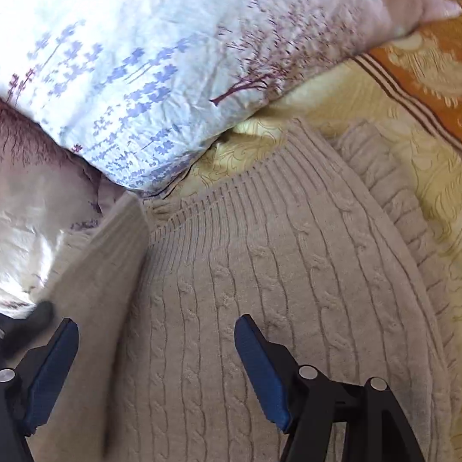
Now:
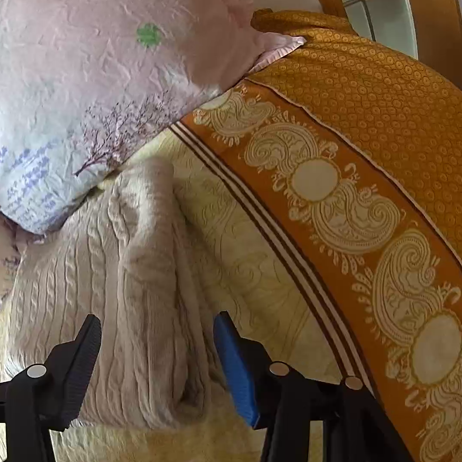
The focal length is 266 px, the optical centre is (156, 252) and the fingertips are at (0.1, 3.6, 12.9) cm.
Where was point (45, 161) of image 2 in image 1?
[169, 72]
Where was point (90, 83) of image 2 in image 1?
out of view
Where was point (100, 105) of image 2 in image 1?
out of view
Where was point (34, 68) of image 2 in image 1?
out of view
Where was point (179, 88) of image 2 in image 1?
[373, 9]
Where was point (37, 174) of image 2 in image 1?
[150, 94]
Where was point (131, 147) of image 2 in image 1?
[301, 74]
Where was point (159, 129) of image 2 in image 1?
[340, 58]
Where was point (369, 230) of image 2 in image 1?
out of view
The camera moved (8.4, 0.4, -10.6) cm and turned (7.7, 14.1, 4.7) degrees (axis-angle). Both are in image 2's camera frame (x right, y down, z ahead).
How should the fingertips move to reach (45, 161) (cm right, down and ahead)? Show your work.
Same point in image 1: (169, 72)
Lens distortion: too large to triangulate
Estimated depth ≈ 26.0 cm
Right of the camera ≈ -12.2 cm
Down from the camera ≈ -9.9 cm
Offset = (right, down, depth) − fingertips = (-12.2, -9.9, 26.0) − (0.1, 3.6, 12.9) = (-12.3, -13.5, 13.1) cm
Between the fingers? no
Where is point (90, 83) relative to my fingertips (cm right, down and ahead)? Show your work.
Same point in image 1: out of view, so can't triangulate
Estimated depth ≈ 19.8 cm
Right of the camera ≈ -5.9 cm
Down from the camera ≈ -15.2 cm
Offset = (right, down, depth) − fingertips = (-5.9, -15.2, 19.8) − (0.1, 3.6, 12.9) = (-6.0, -18.8, 6.9) cm
Between the fingers? no
